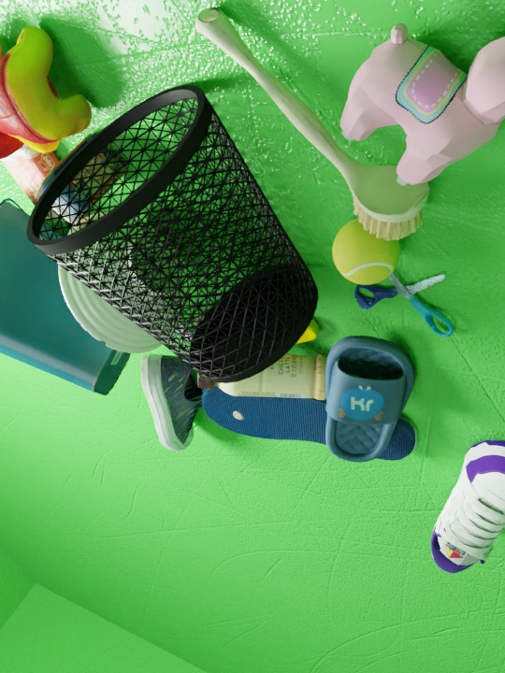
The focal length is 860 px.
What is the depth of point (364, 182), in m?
0.73
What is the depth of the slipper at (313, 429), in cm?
113.6
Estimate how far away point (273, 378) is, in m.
1.04
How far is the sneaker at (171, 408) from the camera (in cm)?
133.3
